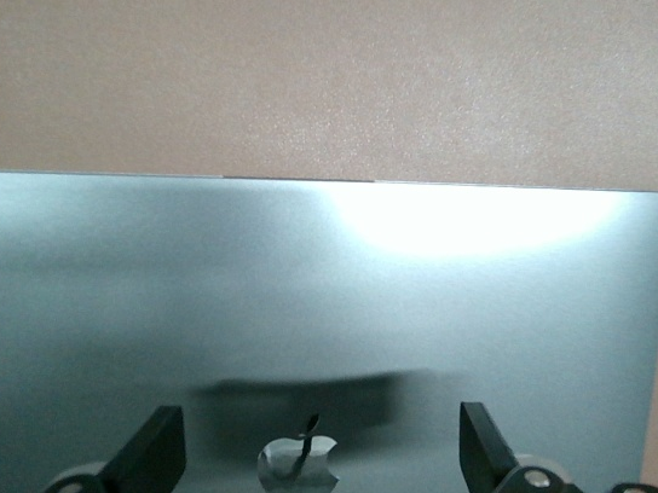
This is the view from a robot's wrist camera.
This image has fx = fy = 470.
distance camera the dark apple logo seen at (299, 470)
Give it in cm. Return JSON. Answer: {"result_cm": 18.6}
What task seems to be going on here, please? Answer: Possibly approaching or handling an Apple device
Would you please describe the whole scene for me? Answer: A smooth, silvery metallic panel fills most of the view, with a shiny apple-shaped logo near the bottom and a bright light reflection at the upper right. Two black gripper fingers reach in from the bottom edge, one on each side of the logo. Behind the panel is a plain beige or tan surface.
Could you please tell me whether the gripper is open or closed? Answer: The gripper is open, with a wide gap between its two fingers.
